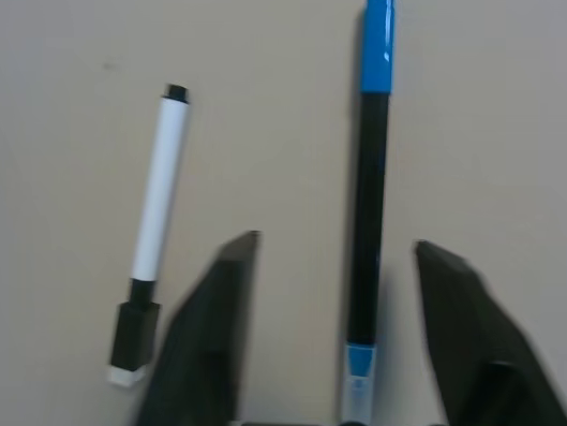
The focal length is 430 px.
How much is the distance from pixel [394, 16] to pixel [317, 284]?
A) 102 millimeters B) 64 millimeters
A) 102 millimeters
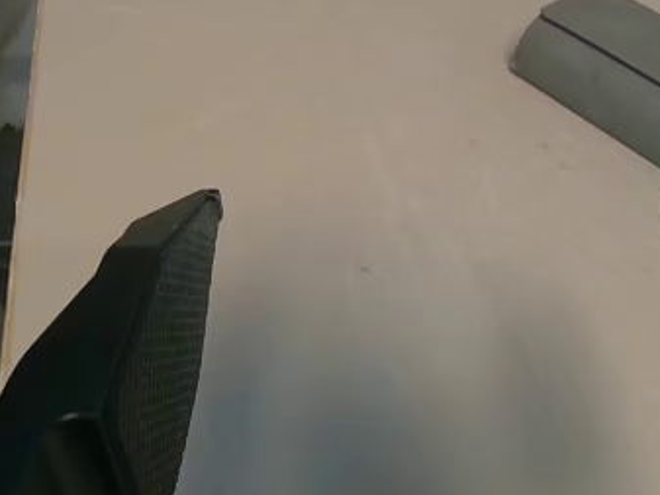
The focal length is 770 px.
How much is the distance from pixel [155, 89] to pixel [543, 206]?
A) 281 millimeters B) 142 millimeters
B) 142 millimeters
